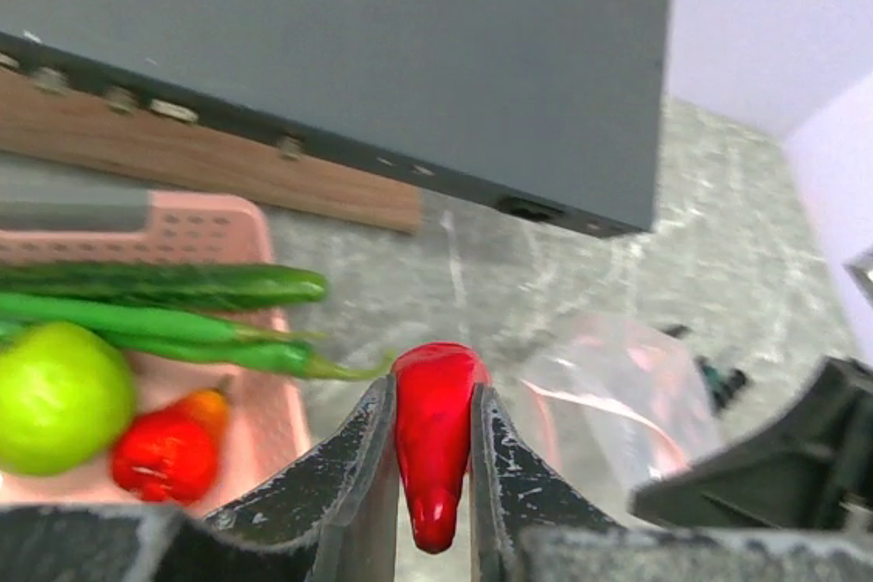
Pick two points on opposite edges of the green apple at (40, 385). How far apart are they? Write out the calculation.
Real size ~ 7.1 cm
Edge pixels: (13, 342), (87, 458)
Size in pixels = sqrt((87 - 13)**2 + (458 - 342)**2) = 138 px
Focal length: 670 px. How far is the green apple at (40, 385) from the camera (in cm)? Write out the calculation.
Distance from the camera = focal length * real size / size in pixels = 670 * 7.1 / 138 = 34.5 cm
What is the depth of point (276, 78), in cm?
26.7
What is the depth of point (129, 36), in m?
0.239
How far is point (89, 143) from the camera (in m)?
0.465
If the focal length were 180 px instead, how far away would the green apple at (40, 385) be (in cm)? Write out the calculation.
Distance from the camera = focal length * real size / size in pixels = 180 * 7.1 / 138 = 9.3 cm
